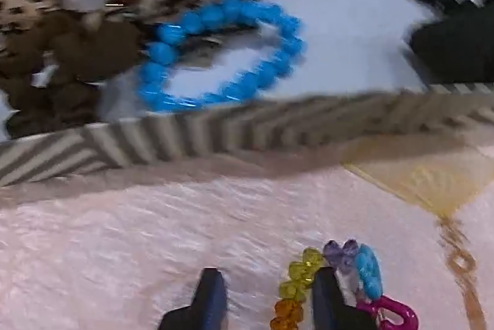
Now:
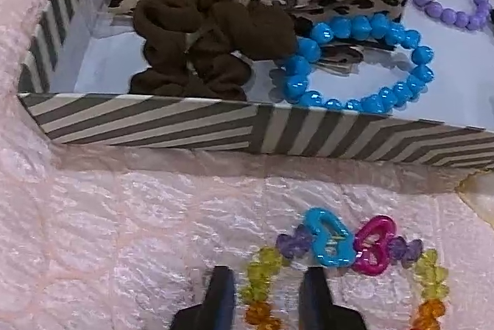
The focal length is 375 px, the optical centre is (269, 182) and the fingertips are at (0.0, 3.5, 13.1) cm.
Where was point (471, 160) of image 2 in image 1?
[347, 127]
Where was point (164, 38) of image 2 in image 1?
[10, 85]
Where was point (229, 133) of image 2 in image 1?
[78, 157]
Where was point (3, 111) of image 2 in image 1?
out of view
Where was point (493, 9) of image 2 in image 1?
out of view
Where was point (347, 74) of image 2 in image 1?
[210, 67]
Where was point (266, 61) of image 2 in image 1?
[124, 76]
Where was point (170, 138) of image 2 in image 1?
[40, 170]
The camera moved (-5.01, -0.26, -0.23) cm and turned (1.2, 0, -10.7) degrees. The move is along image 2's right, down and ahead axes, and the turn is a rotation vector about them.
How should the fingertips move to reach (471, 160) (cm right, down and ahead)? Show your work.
Match in image 1: (347, 127)
Lens distortion: too large to triangulate
Depth by eye ≈ 13.5 cm
Right of the camera ≈ 8.1 cm
Down from the camera ≈ -0.9 cm
Offset = (right, down, depth) - fingertips = (8.1, -0.9, 13.5) - (0.0, 3.5, 13.1) = (8.1, -4.4, 0.4) cm
If I closed now, would that point be between the fingertips? no
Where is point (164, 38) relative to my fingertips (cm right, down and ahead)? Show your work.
Match in image 1: (10, 85)
Lens distortion: too large to triangulate
Depth by eye ≈ 11.3 cm
Right of the camera ≈ -3.5 cm
Down from the camera ≈ -4.7 cm
Offset = (right, down, depth) - fingertips = (-3.5, -4.7, 11.3) - (0.0, 3.5, 13.1) = (-3.5, -8.2, -1.8) cm
If I closed now, would that point be between the fingertips? no
